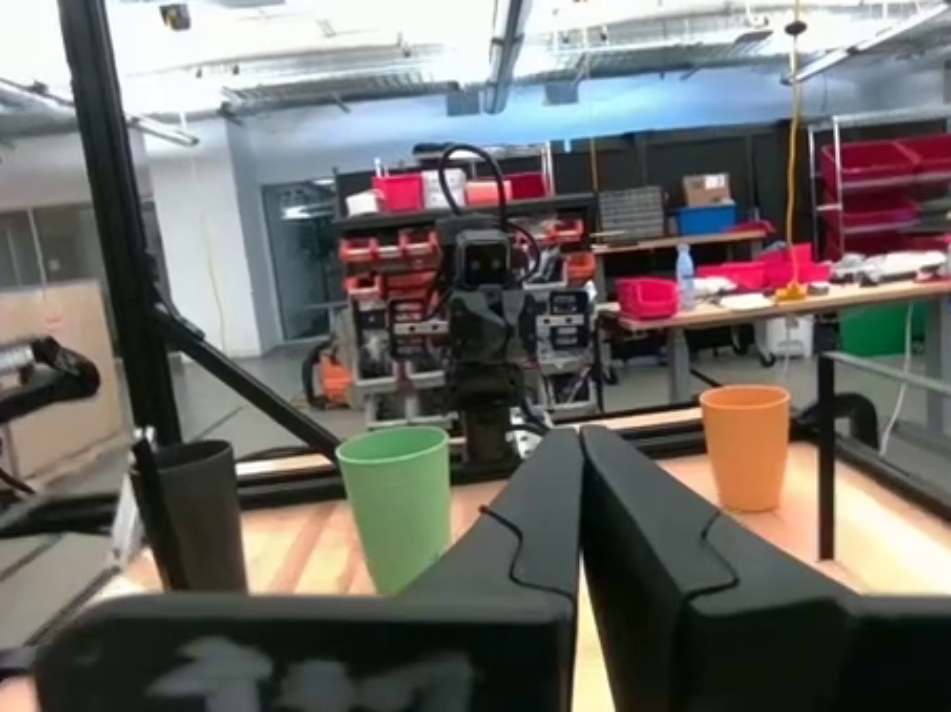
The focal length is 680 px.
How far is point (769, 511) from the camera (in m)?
0.608
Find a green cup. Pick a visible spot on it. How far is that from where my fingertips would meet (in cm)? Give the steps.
Where the fingertips would meet: at (574, 453), depth: about 10.9 cm
Green cup: at (402, 477), depth: about 48.7 cm
Forward = object depth - fingertip depth = 48.7 - 10.9 = 37.8 cm
Right of the fingertips: about -8.7 cm
Down from the fingertips: about 8.2 cm
Total distance = sqrt(forward^2 + right^2 + down^2) = sqrt(37.8^2 + (-8.7)^2 + 8.2^2) = 39.6 cm
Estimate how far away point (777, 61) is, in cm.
507.3
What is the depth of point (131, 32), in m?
4.419
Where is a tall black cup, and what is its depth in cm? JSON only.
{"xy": [196, 463], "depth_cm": 49.6}
